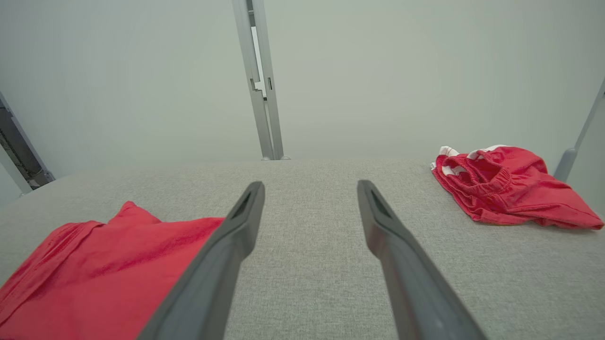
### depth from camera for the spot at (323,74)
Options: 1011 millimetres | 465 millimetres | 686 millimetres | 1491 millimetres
686 millimetres

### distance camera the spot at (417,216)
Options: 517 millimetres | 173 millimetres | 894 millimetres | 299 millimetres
299 millimetres

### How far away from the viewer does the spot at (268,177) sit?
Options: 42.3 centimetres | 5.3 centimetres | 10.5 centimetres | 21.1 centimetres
42.3 centimetres

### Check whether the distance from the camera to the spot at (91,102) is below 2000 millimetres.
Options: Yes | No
Yes

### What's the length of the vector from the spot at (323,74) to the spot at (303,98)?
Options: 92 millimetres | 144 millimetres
92 millimetres

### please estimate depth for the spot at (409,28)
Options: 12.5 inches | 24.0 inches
24.0 inches

